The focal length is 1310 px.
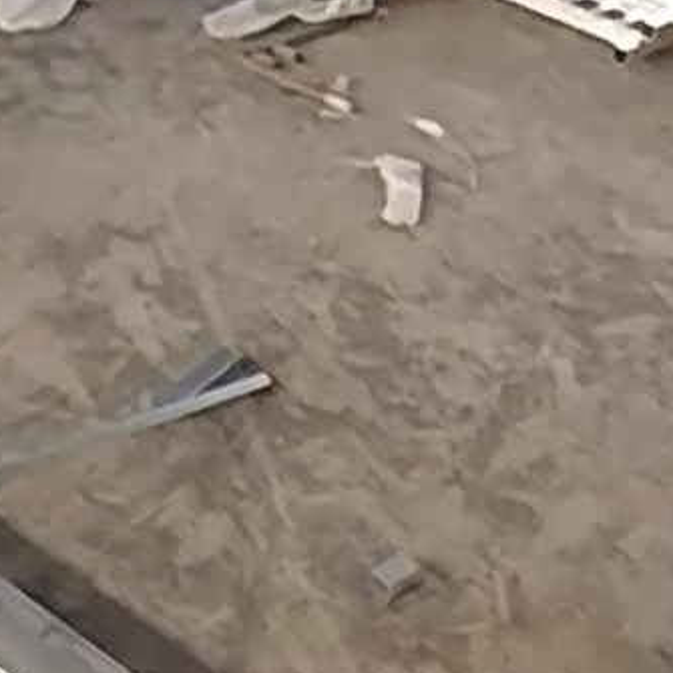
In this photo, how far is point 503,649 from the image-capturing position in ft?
5.706

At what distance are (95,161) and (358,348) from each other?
752 millimetres

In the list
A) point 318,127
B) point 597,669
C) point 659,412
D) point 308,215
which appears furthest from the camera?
point 318,127

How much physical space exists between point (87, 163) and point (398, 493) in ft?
3.474

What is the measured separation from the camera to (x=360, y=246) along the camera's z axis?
8.327ft

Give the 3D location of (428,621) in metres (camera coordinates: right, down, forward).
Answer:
(0.127, 0.394, 1.786)

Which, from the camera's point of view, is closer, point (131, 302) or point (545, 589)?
point (545, 589)

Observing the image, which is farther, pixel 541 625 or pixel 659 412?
pixel 659 412

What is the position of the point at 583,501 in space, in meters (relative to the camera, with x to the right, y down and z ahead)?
(0.370, 0.246, 1.938)

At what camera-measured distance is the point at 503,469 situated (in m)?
2.059

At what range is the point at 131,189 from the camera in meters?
2.621

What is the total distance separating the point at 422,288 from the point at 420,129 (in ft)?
1.817

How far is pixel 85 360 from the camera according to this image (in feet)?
7.163

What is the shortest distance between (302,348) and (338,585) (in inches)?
21.28

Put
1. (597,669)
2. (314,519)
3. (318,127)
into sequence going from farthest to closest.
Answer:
1. (318,127)
2. (314,519)
3. (597,669)

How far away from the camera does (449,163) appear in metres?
2.750

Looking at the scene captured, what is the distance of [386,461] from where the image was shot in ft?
6.654

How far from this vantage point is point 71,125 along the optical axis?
2.762 metres

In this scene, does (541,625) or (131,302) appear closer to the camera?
(541,625)

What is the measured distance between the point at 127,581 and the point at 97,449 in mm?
281

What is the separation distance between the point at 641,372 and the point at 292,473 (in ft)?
2.240

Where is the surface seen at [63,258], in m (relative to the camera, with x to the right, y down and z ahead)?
(-0.490, -0.139, 2.417)

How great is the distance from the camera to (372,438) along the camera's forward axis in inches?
81.77
